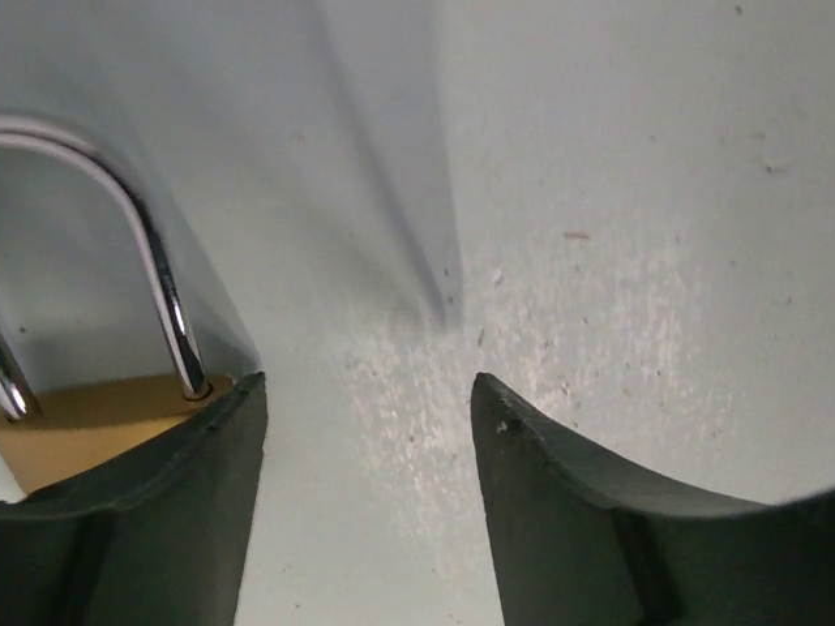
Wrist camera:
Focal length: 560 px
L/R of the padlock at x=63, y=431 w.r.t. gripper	left
